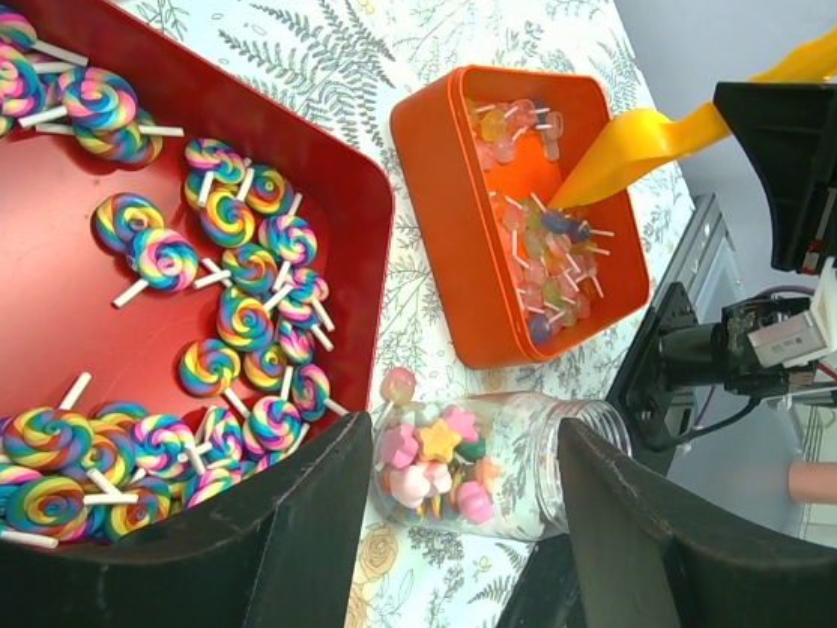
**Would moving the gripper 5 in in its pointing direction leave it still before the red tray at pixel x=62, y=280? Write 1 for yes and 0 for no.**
0

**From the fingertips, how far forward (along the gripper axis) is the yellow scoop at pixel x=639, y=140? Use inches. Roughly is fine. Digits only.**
11

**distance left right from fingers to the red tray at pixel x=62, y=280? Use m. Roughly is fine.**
0.16 to the left

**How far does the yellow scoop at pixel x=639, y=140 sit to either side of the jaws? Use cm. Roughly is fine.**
11 to the right

